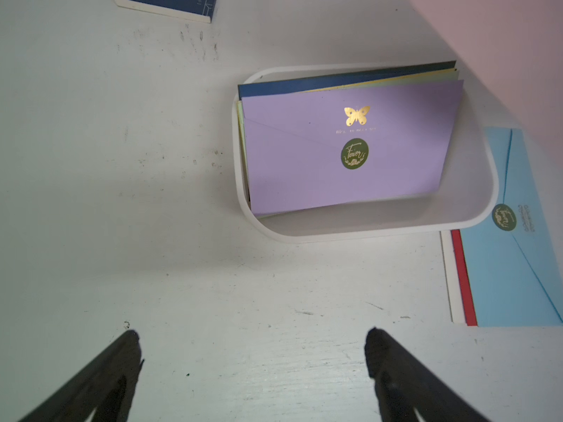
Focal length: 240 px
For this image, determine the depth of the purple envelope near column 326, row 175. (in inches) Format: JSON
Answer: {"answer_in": 9.6}
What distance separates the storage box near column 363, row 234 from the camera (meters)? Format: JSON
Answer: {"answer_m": 0.239}
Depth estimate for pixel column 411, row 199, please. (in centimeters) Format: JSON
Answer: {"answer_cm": 29.3}
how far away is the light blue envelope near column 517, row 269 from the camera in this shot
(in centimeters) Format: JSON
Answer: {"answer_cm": 29.6}
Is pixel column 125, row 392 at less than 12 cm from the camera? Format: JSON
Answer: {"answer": true}
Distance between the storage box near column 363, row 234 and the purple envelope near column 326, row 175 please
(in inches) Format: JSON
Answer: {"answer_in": 2.6}
